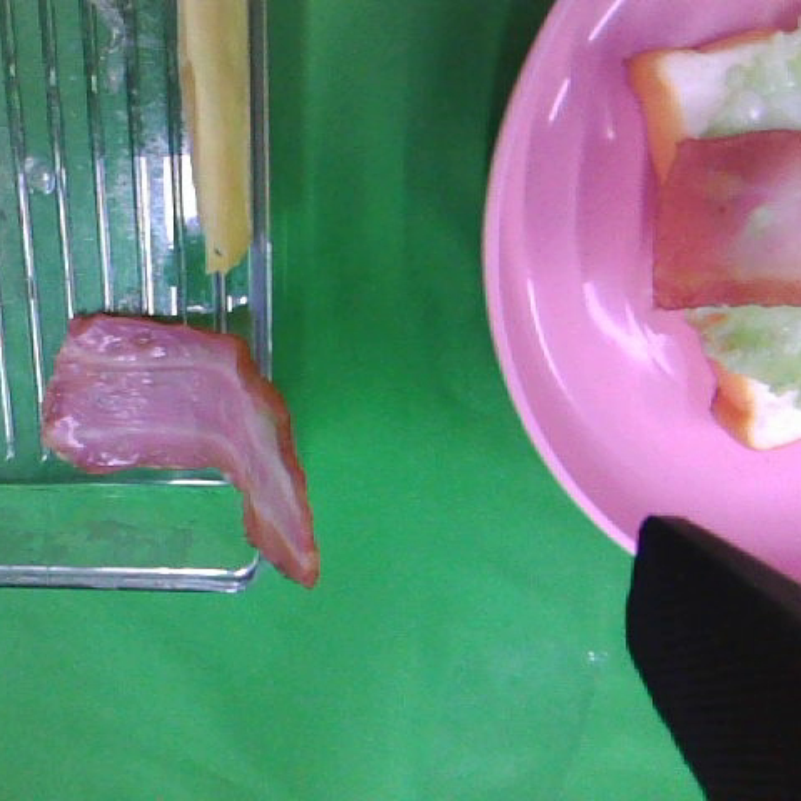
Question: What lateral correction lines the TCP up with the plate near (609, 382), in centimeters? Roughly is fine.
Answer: 9 cm to the right, more or less.

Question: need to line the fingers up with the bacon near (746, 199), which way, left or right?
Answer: I'm going with right.

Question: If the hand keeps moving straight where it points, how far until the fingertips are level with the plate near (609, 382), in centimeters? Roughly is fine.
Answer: About 12 cm along the axis.

